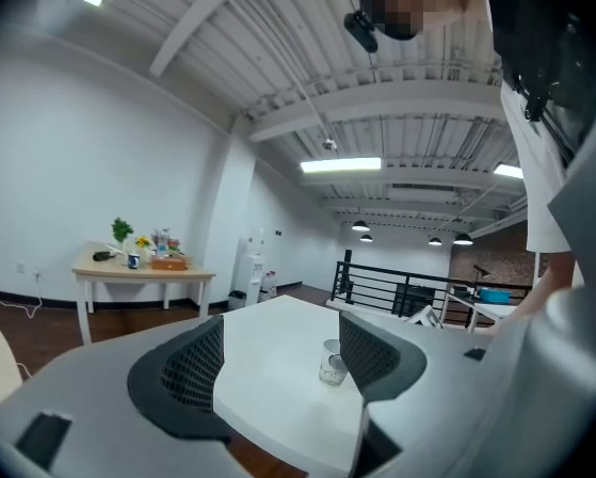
- Can you see the cup? Answer yes or no.
= Yes.
- What's the as-the-crow-flies distance from the surface at <387, 176> to the surface at <333, 207> in m? Leave out the unit.
= 2.55
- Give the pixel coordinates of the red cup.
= Not in view.
